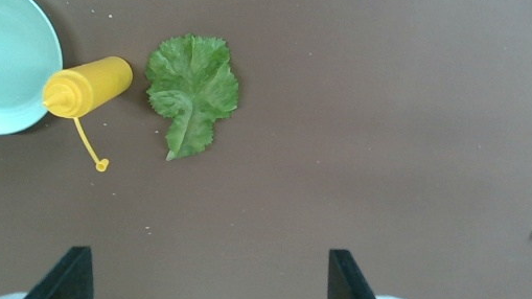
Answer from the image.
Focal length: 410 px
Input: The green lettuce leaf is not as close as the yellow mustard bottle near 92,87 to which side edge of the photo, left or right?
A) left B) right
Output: A
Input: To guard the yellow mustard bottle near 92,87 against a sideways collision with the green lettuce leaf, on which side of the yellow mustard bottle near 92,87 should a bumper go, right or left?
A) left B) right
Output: B
